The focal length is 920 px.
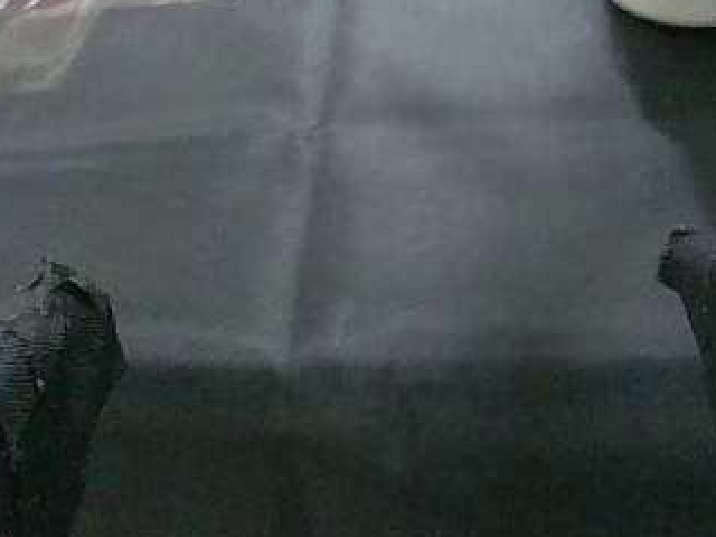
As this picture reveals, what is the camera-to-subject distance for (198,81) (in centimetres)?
27.7

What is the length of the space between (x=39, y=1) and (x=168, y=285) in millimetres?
172

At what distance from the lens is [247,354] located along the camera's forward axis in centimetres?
20.1

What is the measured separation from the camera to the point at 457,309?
0.200 meters

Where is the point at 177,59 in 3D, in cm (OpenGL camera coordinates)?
(-5.8, 6.7, -28.8)

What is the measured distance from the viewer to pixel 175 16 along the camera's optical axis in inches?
12.09

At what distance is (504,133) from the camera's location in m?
0.236

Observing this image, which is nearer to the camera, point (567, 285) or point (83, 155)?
point (567, 285)

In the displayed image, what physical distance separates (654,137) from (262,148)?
0.335 ft

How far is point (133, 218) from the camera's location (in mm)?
235

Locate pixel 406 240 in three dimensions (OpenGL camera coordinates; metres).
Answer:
(0.011, 0.006, -0.216)

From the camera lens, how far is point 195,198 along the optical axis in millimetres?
238

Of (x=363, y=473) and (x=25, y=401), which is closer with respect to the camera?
(x=25, y=401)

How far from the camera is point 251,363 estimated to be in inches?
7.85

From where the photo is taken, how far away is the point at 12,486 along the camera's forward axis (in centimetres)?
7.5

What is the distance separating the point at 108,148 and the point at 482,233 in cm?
11.3

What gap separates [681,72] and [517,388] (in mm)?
107

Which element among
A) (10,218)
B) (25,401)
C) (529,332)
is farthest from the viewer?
(10,218)

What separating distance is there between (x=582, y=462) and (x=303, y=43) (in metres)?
0.158

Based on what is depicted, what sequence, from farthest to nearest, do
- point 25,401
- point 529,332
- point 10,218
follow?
point 10,218
point 529,332
point 25,401

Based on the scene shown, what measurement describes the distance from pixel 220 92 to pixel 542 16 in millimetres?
100

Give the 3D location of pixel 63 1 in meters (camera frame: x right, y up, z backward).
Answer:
(-0.108, 0.098, -0.327)
